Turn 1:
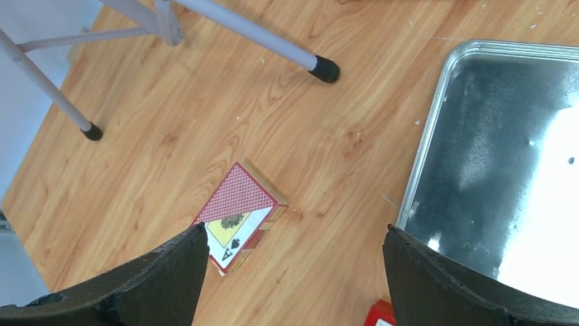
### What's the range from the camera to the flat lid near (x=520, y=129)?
26.3 centimetres

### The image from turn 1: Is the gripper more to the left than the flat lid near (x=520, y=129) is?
Yep

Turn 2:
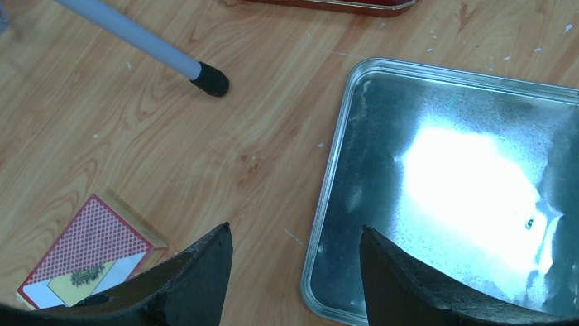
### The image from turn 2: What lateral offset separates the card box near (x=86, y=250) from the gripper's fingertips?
Left: 15.1 centimetres

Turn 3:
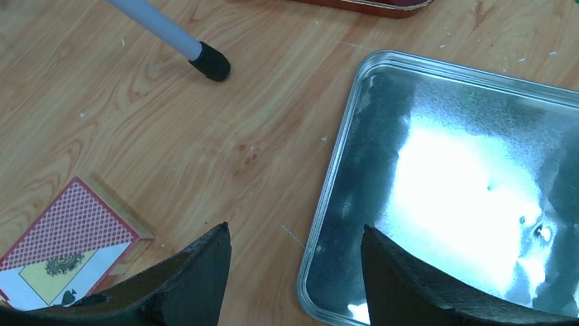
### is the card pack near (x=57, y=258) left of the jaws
Yep

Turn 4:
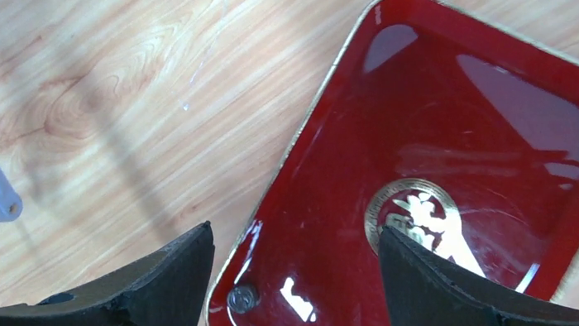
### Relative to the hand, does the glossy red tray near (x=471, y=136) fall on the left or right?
Right

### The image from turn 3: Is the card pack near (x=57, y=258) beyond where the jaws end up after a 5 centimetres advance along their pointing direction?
Nope

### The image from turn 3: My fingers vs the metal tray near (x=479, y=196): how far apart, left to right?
Right: 12.0 centimetres

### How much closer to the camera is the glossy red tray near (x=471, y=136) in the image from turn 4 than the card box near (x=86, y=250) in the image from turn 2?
4.0 centimetres

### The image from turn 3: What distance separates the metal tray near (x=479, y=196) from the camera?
23.3 centimetres

